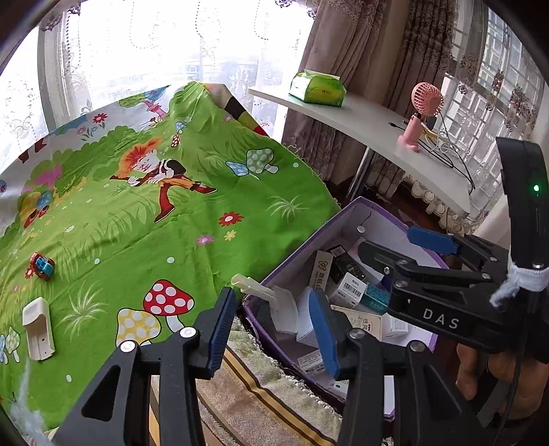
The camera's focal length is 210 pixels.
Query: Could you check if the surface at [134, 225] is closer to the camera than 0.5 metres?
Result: Yep.
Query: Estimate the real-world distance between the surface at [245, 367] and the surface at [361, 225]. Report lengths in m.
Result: 0.363
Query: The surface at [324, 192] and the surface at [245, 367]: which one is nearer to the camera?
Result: surface at [245, 367]
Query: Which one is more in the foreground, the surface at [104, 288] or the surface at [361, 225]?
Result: surface at [104, 288]
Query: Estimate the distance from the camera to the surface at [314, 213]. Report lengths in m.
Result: 0.341
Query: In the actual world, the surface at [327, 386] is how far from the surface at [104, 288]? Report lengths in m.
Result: 0.333
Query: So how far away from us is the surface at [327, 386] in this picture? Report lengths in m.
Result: 0.238
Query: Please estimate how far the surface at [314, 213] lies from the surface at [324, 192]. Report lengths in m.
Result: 0.053
